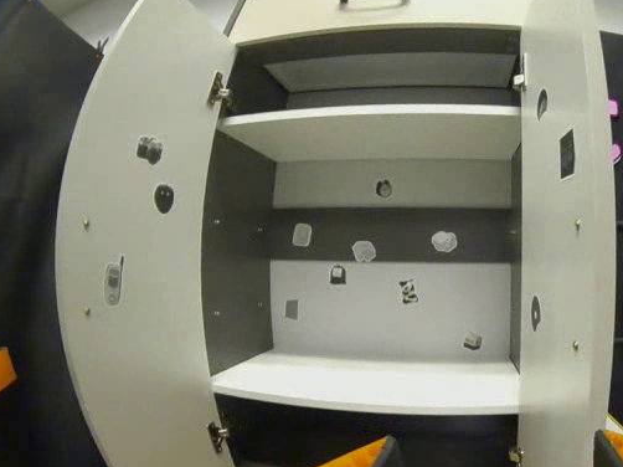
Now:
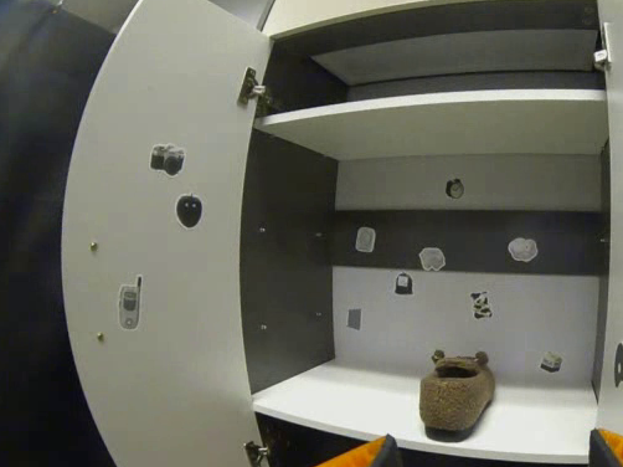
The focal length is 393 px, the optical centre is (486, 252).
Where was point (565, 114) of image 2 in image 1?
[485, 126]
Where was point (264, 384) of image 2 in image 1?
[220, 367]
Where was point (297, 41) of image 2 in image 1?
[257, 50]
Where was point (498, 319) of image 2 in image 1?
[423, 304]
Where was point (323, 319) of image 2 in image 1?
[263, 310]
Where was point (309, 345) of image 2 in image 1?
[252, 335]
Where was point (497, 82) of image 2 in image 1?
[424, 96]
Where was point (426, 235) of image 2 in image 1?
[357, 230]
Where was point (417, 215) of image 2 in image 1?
[349, 212]
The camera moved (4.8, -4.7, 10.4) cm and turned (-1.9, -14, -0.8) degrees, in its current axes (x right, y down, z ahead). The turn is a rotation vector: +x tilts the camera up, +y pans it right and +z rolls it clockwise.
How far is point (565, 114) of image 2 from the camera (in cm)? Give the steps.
Match in image 1: (485, 126)
Lens distortion: too large to triangulate
Depth ≈ 51.4 cm
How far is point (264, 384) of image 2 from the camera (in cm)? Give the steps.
Match in image 1: (220, 367)
Lens distortion: too large to triangulate
Depth ≈ 56.3 cm
